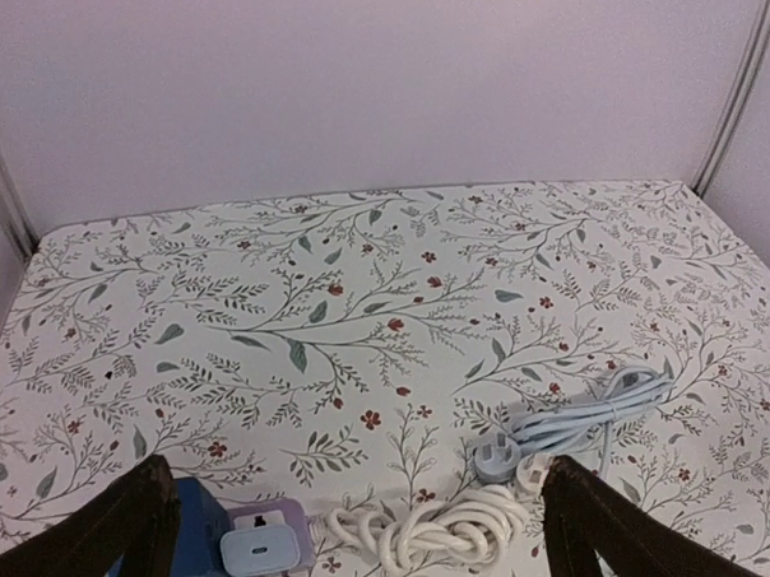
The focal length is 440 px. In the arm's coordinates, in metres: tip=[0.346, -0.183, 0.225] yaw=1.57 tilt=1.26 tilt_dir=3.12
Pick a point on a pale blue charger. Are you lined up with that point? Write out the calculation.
Pale blue charger: pixel (251, 552)
Spot straight below the gripper: below the picture
Error right in the picture ~ -0.050 m
Error up in the picture ~ 0.006 m
Picture right, in the arm's axes = (cos(yaw), sin(yaw)) = (cos(1.57), sin(1.57)) = (0.001, 1.000)
Picture up, in the arm's axes = (-sin(yaw), cos(yaw)) = (-1.000, 0.001)
Move = error right * picture right + error up * picture up = -0.050 * (0.001, 1.000) + 0.006 * (-1.000, 0.001) = (-0.006, -0.050) m
Target = tip + move = (0.346, -0.183) + (-0.006, -0.050) = (0.340, -0.233) m
Length of the move = sqrt((-0.006)**2 + (-0.050)**2) = 0.050 m
Lined up (within 0.02 m)? 0.050 >= 0.02, so no
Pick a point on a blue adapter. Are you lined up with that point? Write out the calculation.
Blue adapter: pixel (195, 527)
Spot straight below the gripper: below the picture
Error right in the picture ~ -0.079 m
Error up in the picture ~ 0.013 m
Picture right, in the arm's axes = (cos(yaw), sin(yaw)) = (cos(1.57), sin(1.57)) = (0.001, 1.000)
Picture up, in the arm's axes = (-sin(yaw), cos(yaw)) = (-1.000, 0.001)
Move = error right * picture right + error up * picture up = -0.079 * (0.001, 1.000) + 0.013 * (-1.000, 0.001) = (-0.013, -0.079) m
Target = tip + move = (0.346, -0.183) + (-0.013, -0.079) = (0.333, -0.262) m
Length of the move = sqrt((-0.013)**2 + (-0.079)**2) = 0.080 m
Lined up (within 0.02 m)? 0.080 >= 0.02, so no
